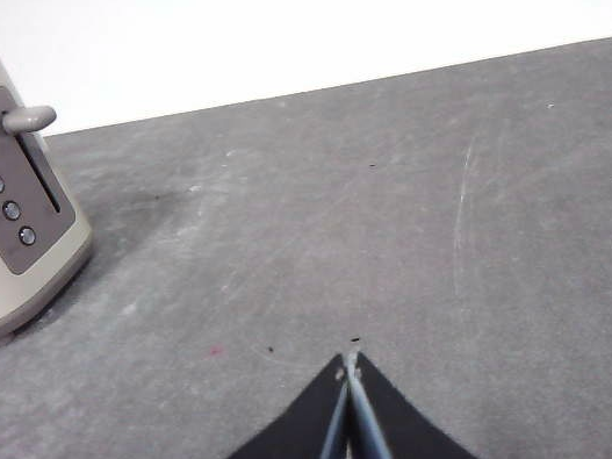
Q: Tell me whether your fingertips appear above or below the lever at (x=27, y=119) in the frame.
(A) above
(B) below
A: B
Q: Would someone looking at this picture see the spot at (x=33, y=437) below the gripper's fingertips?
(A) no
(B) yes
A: B
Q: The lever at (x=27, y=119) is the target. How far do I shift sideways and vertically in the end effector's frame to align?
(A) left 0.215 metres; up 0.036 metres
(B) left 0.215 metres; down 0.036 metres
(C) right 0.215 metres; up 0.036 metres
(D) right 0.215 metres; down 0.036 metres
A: A
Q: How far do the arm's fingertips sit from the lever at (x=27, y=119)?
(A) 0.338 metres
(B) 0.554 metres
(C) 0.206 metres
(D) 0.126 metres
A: A
